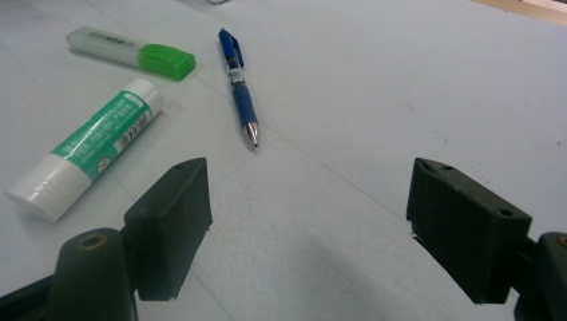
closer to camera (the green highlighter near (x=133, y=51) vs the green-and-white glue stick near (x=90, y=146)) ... The green-and-white glue stick
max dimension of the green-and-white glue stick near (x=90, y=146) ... 10 cm
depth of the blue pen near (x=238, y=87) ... 21 cm
